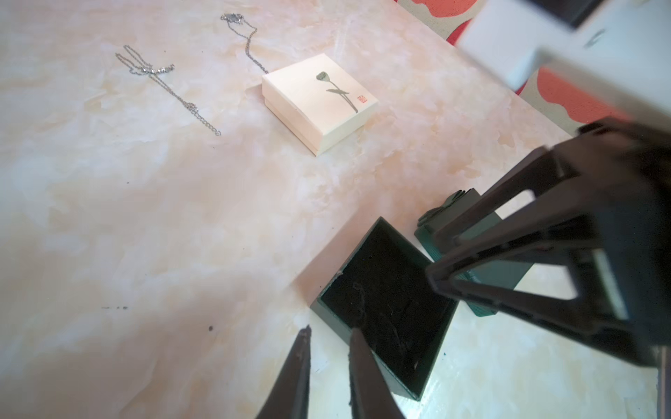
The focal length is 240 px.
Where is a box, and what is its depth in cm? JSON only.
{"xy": [315, 98], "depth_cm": 23.4}
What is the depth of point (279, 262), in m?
0.186
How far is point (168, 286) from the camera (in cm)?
16.2
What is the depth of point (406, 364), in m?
0.141
